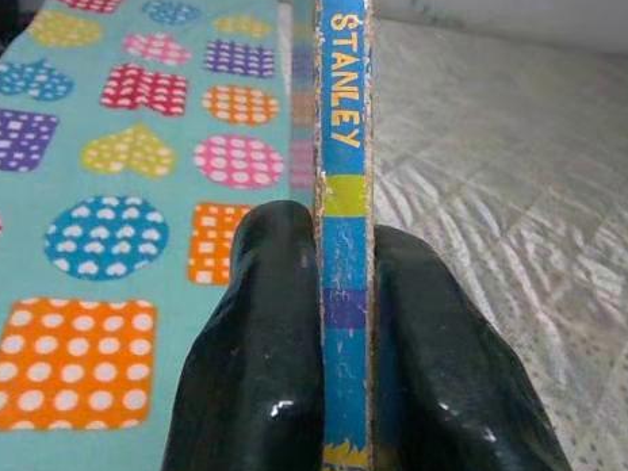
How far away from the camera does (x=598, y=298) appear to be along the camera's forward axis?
0.72 metres

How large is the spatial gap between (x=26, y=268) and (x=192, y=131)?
0.34m

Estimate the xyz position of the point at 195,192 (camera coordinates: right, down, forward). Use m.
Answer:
(-0.155, -0.056, 0.717)

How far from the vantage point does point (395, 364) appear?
6.4 centimetres

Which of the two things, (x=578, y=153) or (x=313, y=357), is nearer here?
(x=313, y=357)

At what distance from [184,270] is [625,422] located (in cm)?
48.5

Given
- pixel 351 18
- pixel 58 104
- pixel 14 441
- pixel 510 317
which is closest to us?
pixel 351 18

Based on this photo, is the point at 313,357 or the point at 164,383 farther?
the point at 164,383

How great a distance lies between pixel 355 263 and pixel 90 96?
862 millimetres

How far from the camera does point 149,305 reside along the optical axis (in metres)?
0.56

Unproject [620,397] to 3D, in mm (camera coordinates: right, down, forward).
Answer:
(326, 171, 606)

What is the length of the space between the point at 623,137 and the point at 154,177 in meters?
0.96

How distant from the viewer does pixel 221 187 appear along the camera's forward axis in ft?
2.42

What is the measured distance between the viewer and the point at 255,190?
0.75m

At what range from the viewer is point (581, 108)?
122.5cm

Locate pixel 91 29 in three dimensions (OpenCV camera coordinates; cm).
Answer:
(-41.0, -38.1, 98.5)

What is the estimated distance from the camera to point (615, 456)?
0.55 metres

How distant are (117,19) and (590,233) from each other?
0.92 metres

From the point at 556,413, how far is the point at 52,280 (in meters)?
0.53

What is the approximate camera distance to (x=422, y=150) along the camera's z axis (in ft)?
3.03

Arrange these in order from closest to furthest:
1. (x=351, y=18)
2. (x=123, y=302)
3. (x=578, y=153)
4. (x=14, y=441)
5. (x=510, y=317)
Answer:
(x=351, y=18) → (x=14, y=441) → (x=123, y=302) → (x=510, y=317) → (x=578, y=153)

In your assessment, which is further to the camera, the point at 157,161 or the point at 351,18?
the point at 157,161

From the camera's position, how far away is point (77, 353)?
0.51 metres
